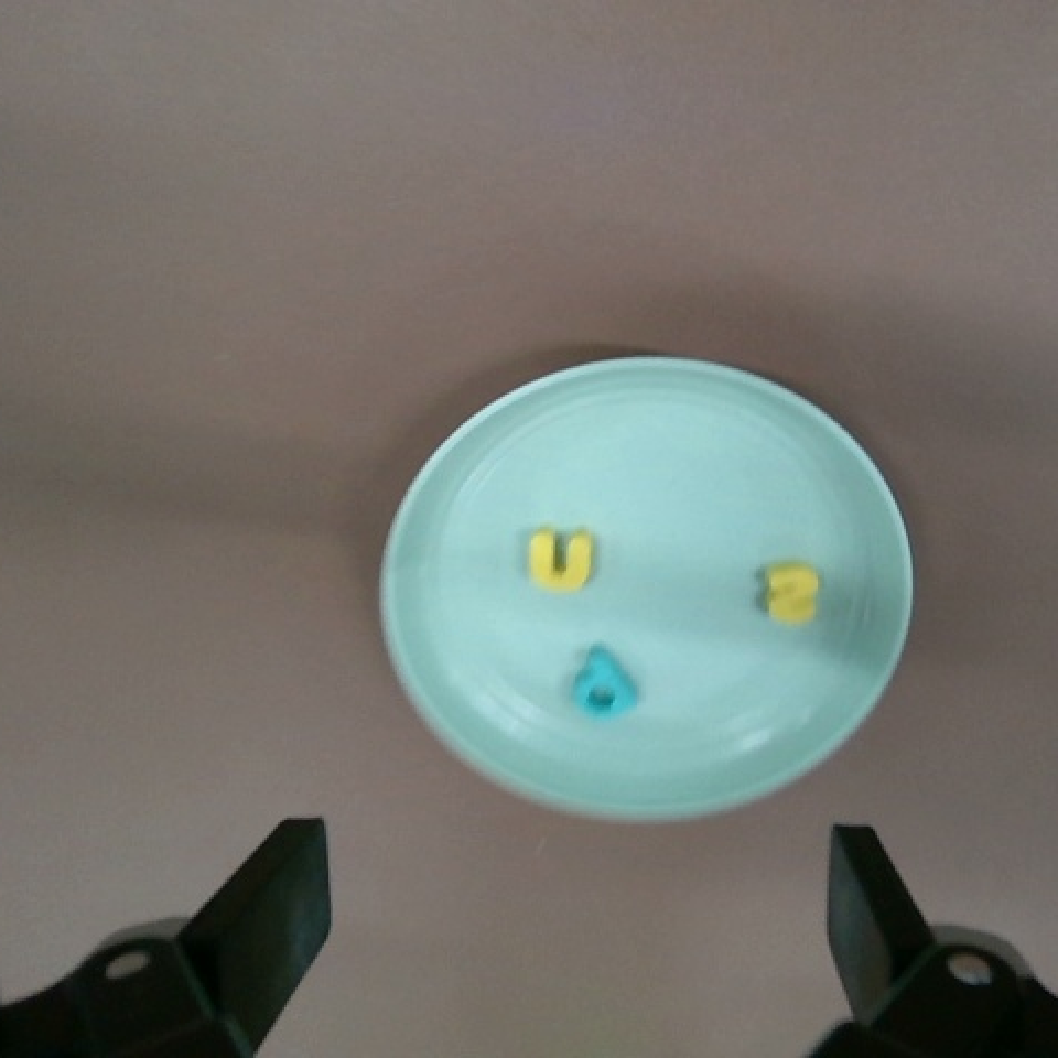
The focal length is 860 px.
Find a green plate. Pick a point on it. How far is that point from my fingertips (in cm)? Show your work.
Where the fingertips would meet: at (586, 843), depth ≈ 16.4 cm
Green plate: at (649, 441), depth ≈ 31.6 cm
Ahead = object depth - fingertip depth = 31.6 - 16.4 = 15.2 cm
Right of the fingertips ≈ 1.3 cm
Down from the fingertips ≈ -9.3 cm
Distance = sqrt(ahead^2 + right^2 + down^2) = sqrt(15.2^2 + 1.3^2 + (-9.3)^2) = 17.9 cm
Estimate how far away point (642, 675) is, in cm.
36.2
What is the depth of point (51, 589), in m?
0.34
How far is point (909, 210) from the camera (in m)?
0.29
